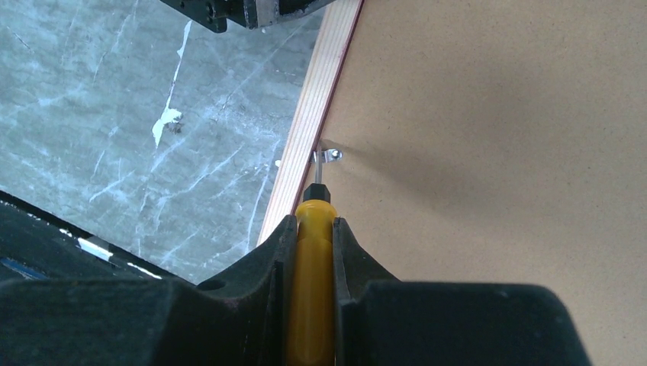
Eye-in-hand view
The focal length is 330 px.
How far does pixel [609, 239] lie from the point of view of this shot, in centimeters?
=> approx. 19.9 cm
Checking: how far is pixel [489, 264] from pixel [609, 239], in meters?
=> approx. 0.071 m
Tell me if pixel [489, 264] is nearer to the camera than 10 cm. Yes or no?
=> no
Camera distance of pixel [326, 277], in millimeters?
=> approx. 105 mm
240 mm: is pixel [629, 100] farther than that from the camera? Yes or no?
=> no
